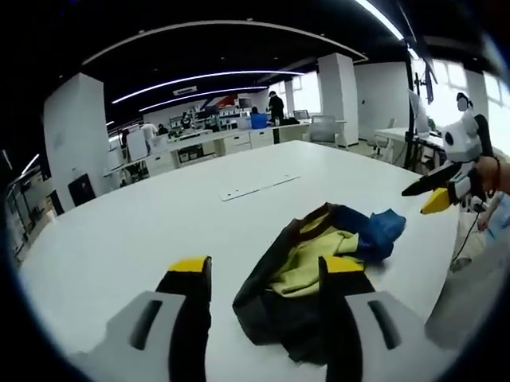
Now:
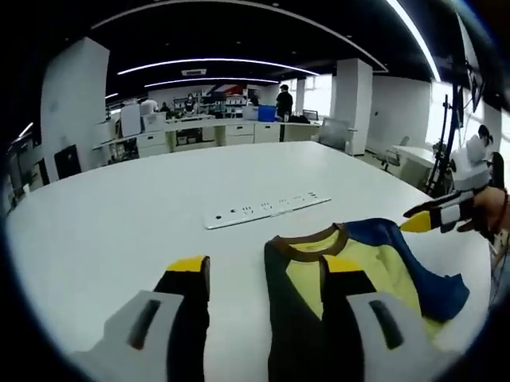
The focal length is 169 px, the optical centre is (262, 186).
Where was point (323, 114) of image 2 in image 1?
[314, 111]
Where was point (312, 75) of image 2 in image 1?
[298, 75]
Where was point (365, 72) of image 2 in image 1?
[346, 64]
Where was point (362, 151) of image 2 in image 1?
[355, 140]
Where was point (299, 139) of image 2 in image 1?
[290, 139]
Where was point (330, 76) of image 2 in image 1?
[314, 73]
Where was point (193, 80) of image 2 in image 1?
[185, 98]
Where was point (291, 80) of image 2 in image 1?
[278, 83]
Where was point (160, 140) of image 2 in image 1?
[166, 159]
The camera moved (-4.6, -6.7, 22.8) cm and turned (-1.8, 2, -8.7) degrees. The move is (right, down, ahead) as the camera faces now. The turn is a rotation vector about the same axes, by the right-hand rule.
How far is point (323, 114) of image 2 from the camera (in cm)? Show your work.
Match in image 1: (314, 111)
Lens distortion: too large to triangulate
Depth by eye ≈ 501.9 cm
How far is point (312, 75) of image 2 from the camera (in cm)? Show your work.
Match in image 1: (298, 75)
Lens distortion: too large to triangulate
Depth by eye ≈ 504.8 cm
